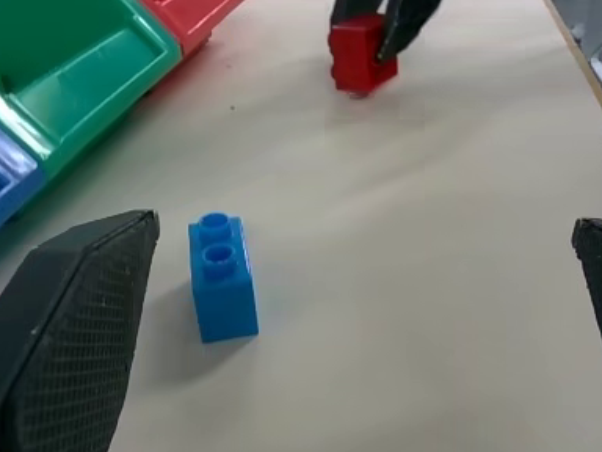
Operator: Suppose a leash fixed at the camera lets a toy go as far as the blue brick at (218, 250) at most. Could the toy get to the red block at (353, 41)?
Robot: no
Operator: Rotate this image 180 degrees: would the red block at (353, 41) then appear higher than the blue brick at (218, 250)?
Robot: no
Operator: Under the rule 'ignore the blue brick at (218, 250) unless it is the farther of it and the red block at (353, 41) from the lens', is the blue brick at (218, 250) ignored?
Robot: yes
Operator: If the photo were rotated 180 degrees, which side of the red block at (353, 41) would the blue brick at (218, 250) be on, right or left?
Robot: right
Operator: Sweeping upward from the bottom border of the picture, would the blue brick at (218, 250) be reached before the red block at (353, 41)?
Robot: yes
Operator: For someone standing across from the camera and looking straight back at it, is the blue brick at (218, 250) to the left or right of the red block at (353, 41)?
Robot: right
